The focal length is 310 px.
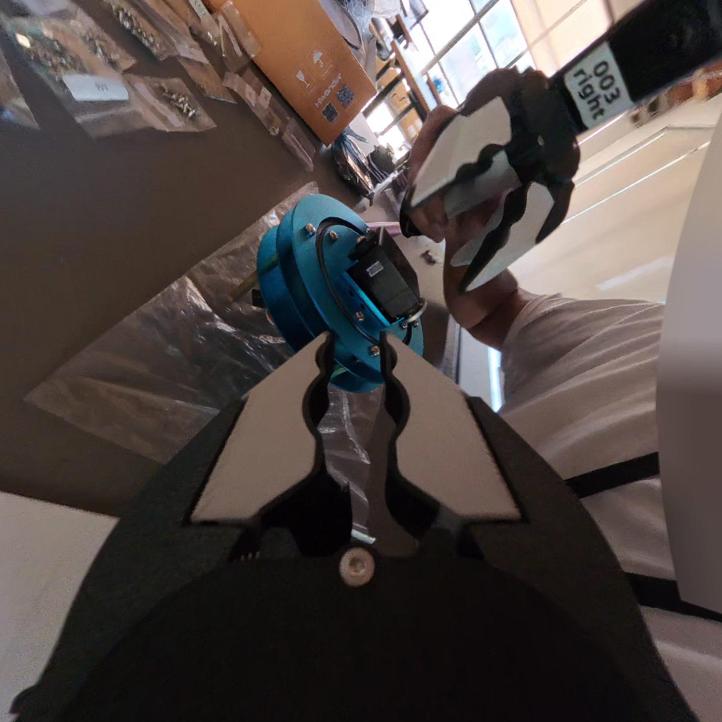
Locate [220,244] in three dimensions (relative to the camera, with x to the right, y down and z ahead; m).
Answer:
(-0.094, -0.079, 0.212)

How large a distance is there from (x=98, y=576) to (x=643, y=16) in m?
0.305

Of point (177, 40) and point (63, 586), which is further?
point (177, 40)

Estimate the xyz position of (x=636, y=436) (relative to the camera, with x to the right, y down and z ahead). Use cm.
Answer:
(20.5, 5.6, 23.2)

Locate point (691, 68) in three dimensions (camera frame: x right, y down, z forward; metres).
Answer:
(0.170, -0.150, 0.161)

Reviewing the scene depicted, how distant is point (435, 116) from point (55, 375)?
0.245m

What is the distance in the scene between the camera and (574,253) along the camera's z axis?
3.162 metres

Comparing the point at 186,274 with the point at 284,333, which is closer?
the point at 284,333

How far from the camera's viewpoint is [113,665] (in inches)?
1.61

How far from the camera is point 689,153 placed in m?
3.188

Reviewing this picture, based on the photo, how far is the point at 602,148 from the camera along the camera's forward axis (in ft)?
15.964

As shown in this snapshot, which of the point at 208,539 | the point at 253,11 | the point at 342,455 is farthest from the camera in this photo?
the point at 253,11

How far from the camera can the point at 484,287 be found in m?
0.412

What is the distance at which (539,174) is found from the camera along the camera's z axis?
0.207 m

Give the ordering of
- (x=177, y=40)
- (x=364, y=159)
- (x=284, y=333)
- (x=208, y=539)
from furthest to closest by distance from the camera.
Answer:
(x=364, y=159), (x=177, y=40), (x=284, y=333), (x=208, y=539)

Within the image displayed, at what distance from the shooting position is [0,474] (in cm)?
10.2

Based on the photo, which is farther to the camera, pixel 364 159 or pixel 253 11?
pixel 364 159

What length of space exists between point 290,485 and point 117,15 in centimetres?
33.7

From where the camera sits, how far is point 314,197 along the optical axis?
0.178m

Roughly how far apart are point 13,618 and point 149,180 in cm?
20.8

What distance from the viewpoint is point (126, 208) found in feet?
0.560

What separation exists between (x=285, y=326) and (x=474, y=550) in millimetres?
124

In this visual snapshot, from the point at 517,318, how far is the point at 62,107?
44.1cm
